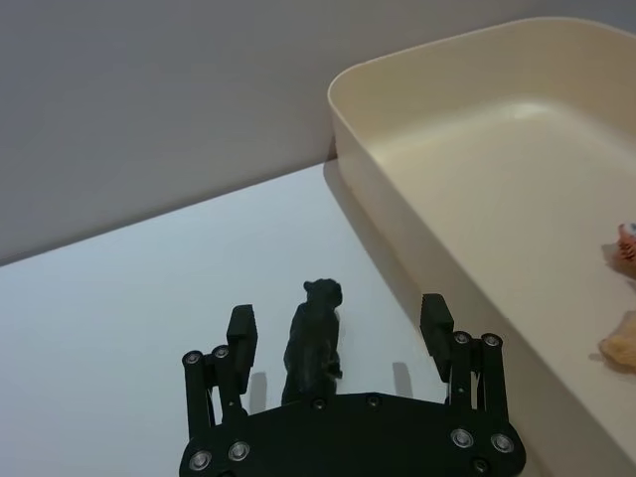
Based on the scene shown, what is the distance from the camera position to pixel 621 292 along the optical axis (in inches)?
9.88

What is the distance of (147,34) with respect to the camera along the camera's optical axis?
220 millimetres

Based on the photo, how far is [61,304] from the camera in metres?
0.260

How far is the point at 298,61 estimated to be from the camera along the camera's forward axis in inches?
10.49

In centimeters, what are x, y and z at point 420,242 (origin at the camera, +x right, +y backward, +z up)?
(5.9, -22.2, -0.1)

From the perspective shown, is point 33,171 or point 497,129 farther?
point 497,129

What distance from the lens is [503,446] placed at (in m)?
0.106

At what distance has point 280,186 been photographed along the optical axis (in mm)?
329

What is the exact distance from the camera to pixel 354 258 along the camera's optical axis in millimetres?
284

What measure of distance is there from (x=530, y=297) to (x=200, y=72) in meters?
0.254

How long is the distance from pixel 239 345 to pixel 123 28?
0.185 m

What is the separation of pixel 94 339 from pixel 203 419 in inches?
6.19

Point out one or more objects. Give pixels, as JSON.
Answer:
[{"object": "small black plastic panther toy", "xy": [313, 341]}]

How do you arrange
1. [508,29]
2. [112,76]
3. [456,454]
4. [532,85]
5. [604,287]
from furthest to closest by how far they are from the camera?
[532,85] → [508,29] → [604,287] → [112,76] → [456,454]

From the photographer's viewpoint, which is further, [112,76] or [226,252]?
[226,252]

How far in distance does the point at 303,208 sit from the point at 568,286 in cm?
19.4

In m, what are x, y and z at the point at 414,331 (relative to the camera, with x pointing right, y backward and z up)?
(0.062, -0.249, -0.058)

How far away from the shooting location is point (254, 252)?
28.9 cm
